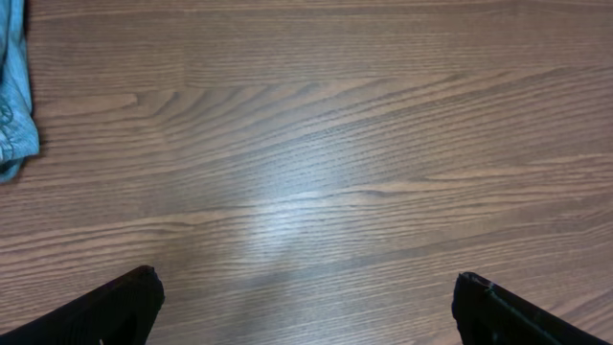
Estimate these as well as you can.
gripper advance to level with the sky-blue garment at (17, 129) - 17.0 cm.
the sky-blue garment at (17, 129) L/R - Left.
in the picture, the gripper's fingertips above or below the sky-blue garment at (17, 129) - Below.
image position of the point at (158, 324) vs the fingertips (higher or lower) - Lower.
